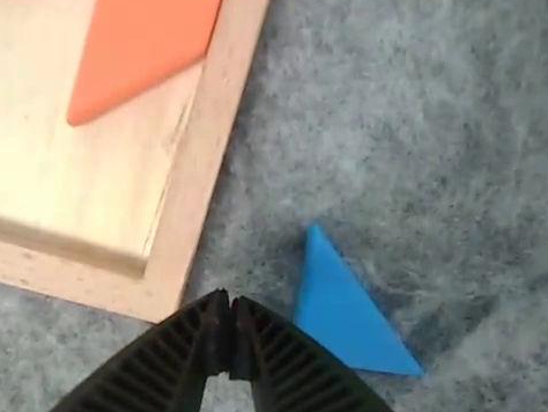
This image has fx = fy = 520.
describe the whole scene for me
A light wooden tray with raised edges sits at the upper left on a mottled grey surface, with a flat orange piece inside it. A blue triangular piece lies outside the tray. Black ribbed gripper fingers come in from the bottom edge.
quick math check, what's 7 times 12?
7 times 12 is 84.
From the camera, how far is the spot at pixel x=10, y=250 (cm)? Leave out the unit.
11.7
Report the depth value at the small light blue triangle near x=345, y=314. Report lengths in cm. Leave out the unit.
12.7
Could you tell me how far apart the spot at pixel x=251, y=125 and the small light blue triangle near x=345, y=314 really are (cm)? Leave out the unit.
5.2
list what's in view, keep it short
wooden tray, orange piece, blue triangle, black gripper fingers, grey surface
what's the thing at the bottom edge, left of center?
black ribbed gripper fingers
